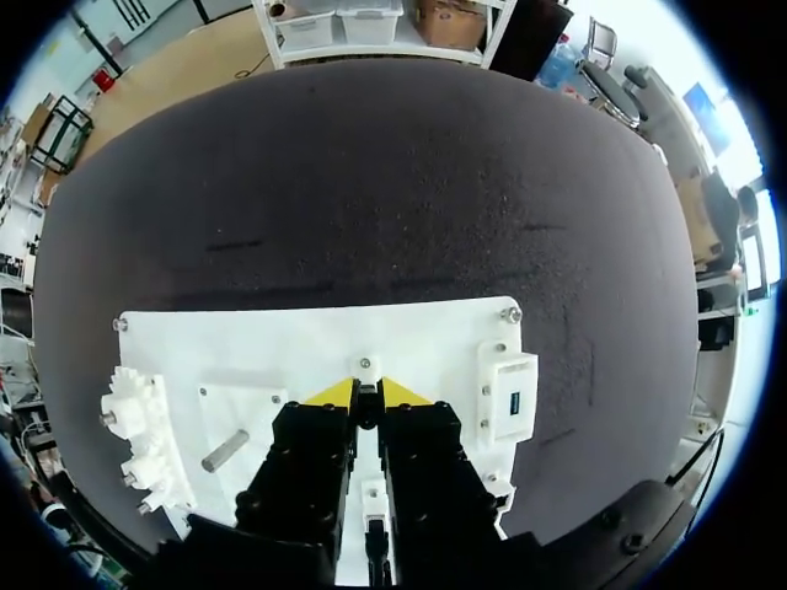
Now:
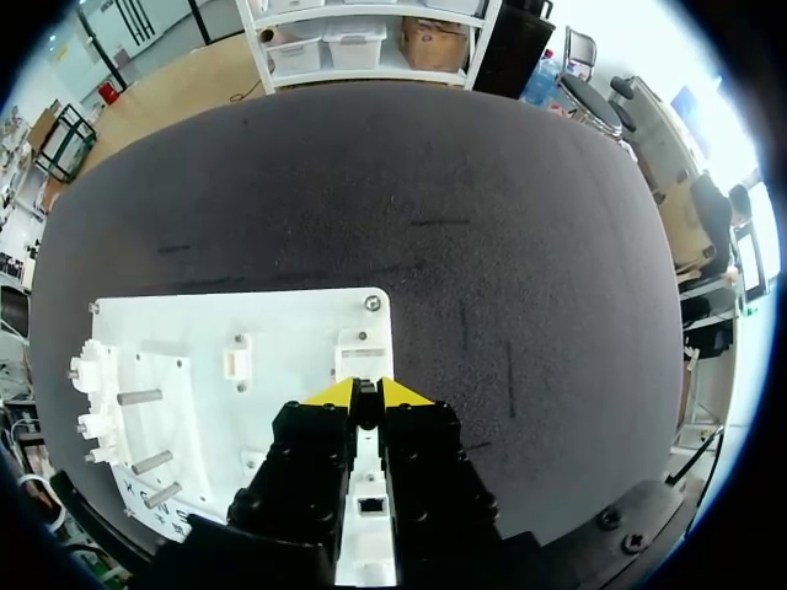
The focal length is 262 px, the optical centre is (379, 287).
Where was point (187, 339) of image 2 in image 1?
[277, 366]
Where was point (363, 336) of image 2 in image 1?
[501, 345]
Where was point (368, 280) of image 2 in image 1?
[495, 286]
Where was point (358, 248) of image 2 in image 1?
[483, 251]
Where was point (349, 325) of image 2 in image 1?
[488, 335]
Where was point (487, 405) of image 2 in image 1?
[578, 396]
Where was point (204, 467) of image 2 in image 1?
hidden
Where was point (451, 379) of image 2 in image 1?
[557, 376]
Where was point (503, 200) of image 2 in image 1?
[587, 206]
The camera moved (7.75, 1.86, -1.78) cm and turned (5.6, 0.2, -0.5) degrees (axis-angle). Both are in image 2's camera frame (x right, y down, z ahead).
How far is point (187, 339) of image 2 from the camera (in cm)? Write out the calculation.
Same point in image 1: (277, 366)
Lens distortion: too large to triangulate
Depth by eye ≈ 14.4 cm
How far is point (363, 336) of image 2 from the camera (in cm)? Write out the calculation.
Same point in image 1: (501, 345)
Lens distortion: too large to triangulate
Depth by eye ≈ 14.8 cm
